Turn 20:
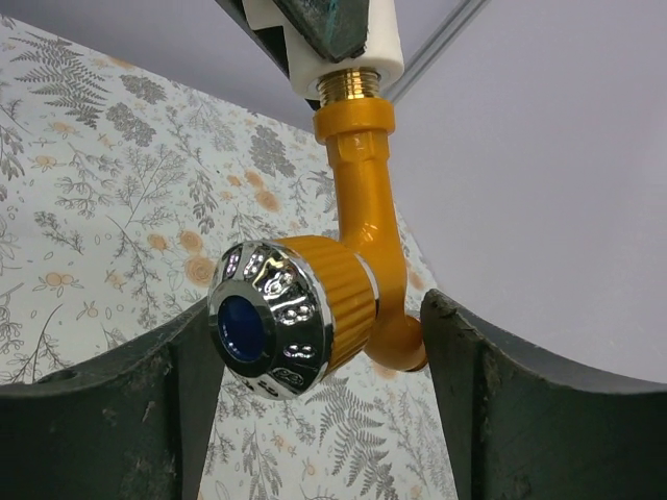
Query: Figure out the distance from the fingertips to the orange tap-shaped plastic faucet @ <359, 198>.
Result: 4.1 centimetres
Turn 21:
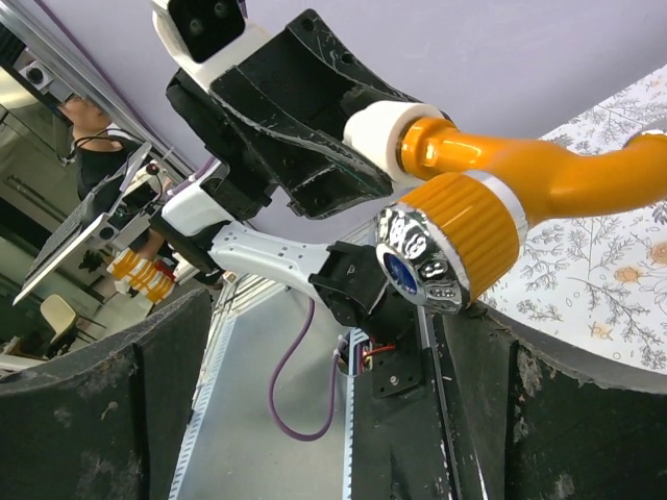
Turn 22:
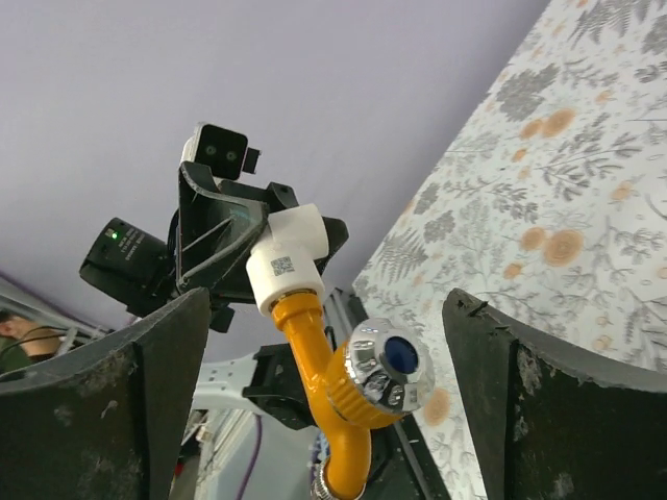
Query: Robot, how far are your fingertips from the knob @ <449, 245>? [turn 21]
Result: 6.0 centimetres
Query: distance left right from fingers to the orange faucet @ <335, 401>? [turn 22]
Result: 0.3 centimetres right
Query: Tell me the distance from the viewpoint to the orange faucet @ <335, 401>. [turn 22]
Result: 15.9 centimetres
